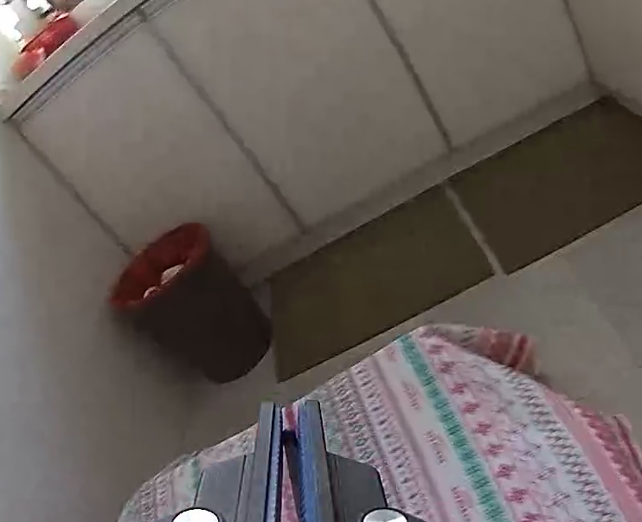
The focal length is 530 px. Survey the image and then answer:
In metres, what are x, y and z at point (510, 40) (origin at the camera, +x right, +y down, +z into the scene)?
(0.413, -0.477, 1.032)

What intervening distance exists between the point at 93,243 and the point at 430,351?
86.5 cm

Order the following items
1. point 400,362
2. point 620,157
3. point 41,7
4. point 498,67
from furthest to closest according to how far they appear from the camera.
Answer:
point 41,7 > point 498,67 > point 620,157 > point 400,362

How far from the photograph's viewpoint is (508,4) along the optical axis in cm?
98.4

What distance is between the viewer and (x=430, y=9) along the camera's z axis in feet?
3.243

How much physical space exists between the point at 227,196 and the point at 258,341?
1.099 ft

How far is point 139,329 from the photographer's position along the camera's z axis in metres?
1.143

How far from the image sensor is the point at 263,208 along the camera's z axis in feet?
4.025

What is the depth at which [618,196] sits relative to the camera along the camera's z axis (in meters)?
0.919

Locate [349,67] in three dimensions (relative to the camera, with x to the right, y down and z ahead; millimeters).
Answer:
(61, -399, 1048)

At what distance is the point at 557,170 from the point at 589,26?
32.8 centimetres

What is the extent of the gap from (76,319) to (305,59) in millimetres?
692

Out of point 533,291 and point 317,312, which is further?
point 317,312

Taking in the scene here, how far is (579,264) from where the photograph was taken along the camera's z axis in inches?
34.21

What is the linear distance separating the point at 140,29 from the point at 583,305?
3.171ft

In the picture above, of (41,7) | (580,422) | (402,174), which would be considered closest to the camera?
(580,422)

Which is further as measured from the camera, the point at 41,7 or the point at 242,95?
the point at 41,7

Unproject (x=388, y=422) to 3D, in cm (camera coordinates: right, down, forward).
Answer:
(7.0, 16.6, 53.0)

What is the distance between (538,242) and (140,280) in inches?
33.21

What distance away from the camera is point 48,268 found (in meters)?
0.949

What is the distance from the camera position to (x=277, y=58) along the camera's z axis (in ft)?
3.361

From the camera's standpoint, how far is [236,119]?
1.092 meters
